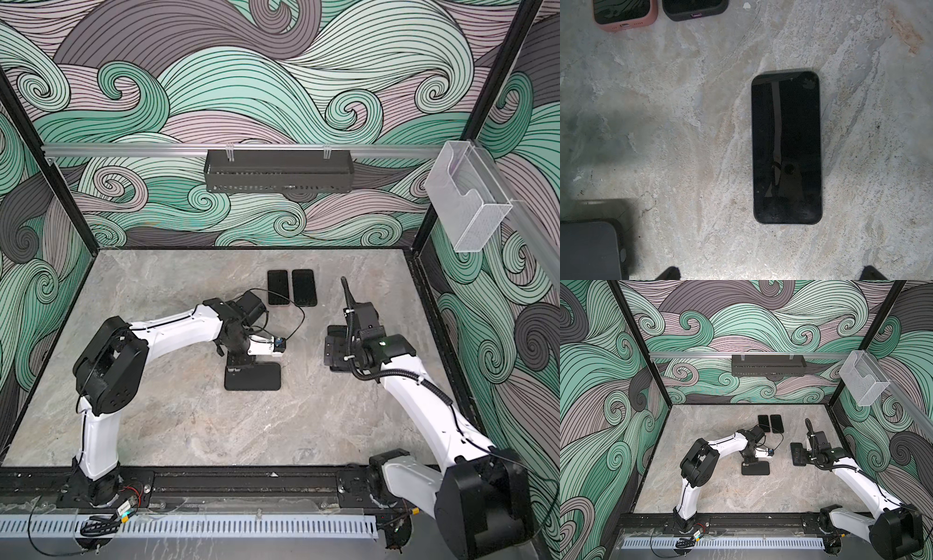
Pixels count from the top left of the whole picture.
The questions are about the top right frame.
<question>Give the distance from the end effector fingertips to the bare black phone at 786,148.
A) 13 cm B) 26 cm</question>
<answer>A</answer>
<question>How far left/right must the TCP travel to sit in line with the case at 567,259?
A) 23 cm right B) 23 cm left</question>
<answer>B</answer>
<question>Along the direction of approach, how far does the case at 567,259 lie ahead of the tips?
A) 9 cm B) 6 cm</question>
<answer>A</answer>
